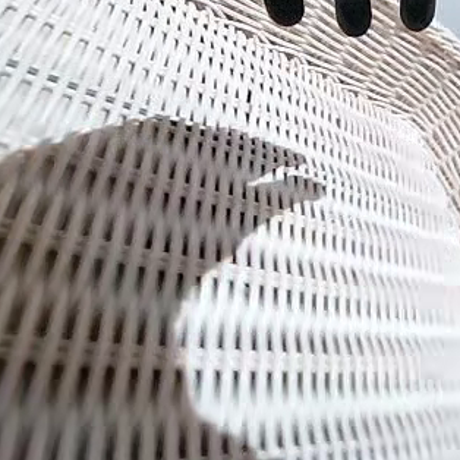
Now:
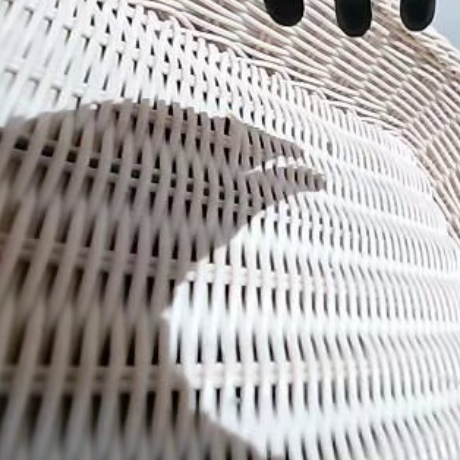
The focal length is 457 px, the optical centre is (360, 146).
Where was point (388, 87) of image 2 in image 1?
[397, 74]
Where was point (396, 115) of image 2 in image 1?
[405, 100]
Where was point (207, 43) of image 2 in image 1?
[236, 30]
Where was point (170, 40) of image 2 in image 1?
[206, 25]
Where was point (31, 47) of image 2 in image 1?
[97, 25]
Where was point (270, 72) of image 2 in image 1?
[289, 57]
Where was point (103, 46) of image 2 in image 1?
[151, 27]
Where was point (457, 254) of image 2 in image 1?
[454, 224]
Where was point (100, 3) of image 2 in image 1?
out of view
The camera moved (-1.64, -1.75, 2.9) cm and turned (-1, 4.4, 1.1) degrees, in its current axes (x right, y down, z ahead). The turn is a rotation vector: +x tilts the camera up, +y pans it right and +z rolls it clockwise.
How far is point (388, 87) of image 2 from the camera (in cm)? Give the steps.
In image 1: (397, 74)
Lens distortion: small
With the camera's turn undone = (397, 74) rotated by (1, -4.4, -1.1) degrees = (360, 66)
Parallax in x = 360 - 388 = -28 px
Pixels from centre = 360 - 360 = 0 px
Depth = (focal length · move right - pixels from centre · move ahead) / parallax = (457 · (-1.64) - 0 · 2.9) / (-28) = (-749.48 - 0) / (-28) = -749.48 / (-28) = 26.8 cm
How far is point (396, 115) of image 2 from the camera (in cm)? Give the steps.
In image 1: (405, 100)
Lens distortion: small
With the camera's turn undone = (405, 100) rotated by (1, -4.4, -1.1) degrees = (369, 92)
Parallax in x = 369 - 396 = -27 px
Pixels from centre = 369 - 360 = 9 px
Depth = (focal length · move right - pixels from centre · move ahead) / parallax = (457 · (-1.64) - 9 · 2.9) / (-27) = (-749.48 - 26.1) / (-27) = -775.58 / (-27) = 28.7 cm
